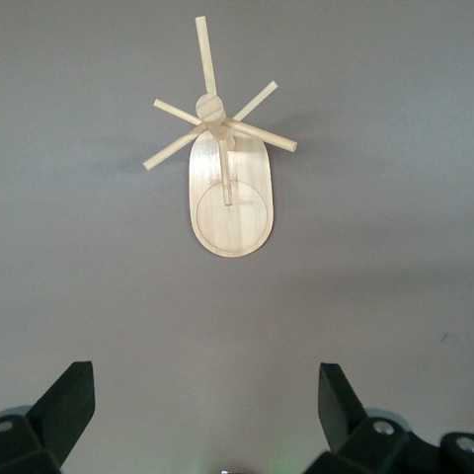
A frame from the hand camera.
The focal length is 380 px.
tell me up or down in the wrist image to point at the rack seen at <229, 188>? up
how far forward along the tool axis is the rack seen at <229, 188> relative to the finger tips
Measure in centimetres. 43 centimeters
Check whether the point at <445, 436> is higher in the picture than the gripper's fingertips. no
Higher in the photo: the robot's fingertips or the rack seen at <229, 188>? the rack seen at <229, 188>
